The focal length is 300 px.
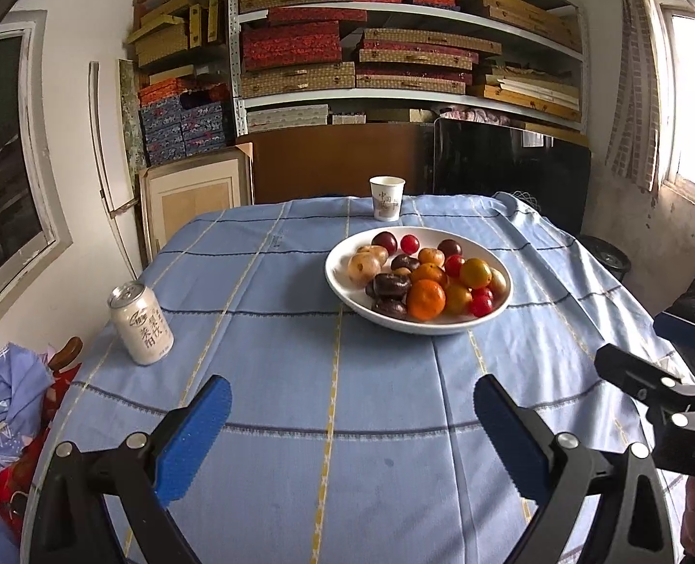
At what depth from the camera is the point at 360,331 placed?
344mm

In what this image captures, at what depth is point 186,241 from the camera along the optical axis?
566 millimetres

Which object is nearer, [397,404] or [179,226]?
[397,404]

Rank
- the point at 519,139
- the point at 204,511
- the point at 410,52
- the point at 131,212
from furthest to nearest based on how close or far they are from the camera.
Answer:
the point at 131,212
the point at 519,139
the point at 410,52
the point at 204,511

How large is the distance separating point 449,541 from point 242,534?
0.152 meters

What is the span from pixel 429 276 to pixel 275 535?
0.319 metres

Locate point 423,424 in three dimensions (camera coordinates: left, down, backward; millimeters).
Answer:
(-68, 126, -238)

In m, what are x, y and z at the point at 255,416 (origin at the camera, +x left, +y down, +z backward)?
(0.087, 0.125, -0.250)

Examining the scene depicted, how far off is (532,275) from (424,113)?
1.227m

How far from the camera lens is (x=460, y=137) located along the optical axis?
1.189 metres

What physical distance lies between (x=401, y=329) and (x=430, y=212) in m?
0.429

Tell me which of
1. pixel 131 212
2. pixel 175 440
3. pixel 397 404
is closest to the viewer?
pixel 175 440

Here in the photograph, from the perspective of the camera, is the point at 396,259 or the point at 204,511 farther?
the point at 396,259

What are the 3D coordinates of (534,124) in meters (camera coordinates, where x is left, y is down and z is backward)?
(-0.985, -0.855, -1.191)

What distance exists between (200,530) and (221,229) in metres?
0.587

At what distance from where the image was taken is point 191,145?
1.321 m

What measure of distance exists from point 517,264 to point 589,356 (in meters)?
0.224

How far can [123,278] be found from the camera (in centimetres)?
125.2

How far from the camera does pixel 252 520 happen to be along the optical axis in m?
0.163

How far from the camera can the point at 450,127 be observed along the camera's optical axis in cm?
117.0

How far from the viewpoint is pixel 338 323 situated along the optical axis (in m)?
0.358

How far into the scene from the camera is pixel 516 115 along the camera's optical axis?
127.5 centimetres

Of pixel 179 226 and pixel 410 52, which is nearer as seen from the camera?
pixel 410 52
